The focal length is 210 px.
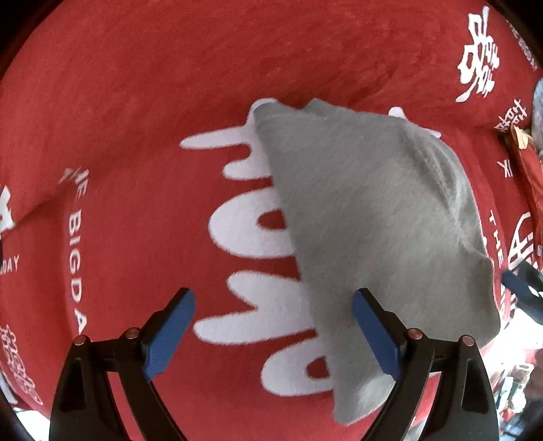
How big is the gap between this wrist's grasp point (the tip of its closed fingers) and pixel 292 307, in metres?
0.054

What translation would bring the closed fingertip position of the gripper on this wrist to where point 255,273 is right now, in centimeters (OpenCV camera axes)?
(-1.4, 0.3, 4.8)

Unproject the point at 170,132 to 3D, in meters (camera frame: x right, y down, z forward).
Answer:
(-0.113, -0.107, 0.195)

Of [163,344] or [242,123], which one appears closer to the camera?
[163,344]

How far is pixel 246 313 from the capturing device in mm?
168

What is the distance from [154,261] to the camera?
177mm

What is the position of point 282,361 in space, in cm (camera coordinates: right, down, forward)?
(0.9, 11.6, 15.7)

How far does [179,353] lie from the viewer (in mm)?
155

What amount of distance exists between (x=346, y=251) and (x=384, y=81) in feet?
0.675

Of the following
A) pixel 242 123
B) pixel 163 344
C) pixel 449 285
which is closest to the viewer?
pixel 163 344

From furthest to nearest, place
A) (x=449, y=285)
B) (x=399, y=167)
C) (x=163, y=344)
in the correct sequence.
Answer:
1. (x=399, y=167)
2. (x=449, y=285)
3. (x=163, y=344)

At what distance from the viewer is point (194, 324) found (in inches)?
6.44

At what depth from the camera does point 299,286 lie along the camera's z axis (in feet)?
0.576

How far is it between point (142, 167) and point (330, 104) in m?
0.230

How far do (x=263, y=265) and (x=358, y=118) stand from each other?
187mm

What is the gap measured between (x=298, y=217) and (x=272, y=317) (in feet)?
0.288

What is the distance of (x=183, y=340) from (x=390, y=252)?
0.188 meters

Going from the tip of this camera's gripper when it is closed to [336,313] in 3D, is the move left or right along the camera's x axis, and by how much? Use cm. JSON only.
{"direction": "right", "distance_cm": 4.5}

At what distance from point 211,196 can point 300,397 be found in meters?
0.210

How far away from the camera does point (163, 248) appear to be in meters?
0.181

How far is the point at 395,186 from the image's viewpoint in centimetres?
15.6

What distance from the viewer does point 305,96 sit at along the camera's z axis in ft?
0.645

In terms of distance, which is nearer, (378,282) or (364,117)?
(378,282)

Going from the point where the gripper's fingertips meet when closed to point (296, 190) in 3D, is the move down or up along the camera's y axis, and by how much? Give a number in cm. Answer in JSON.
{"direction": "up", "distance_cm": 6.8}

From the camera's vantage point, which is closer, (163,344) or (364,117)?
(163,344)

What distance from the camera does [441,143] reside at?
0.181 m

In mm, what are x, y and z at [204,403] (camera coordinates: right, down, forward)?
(-65, 166, 141)
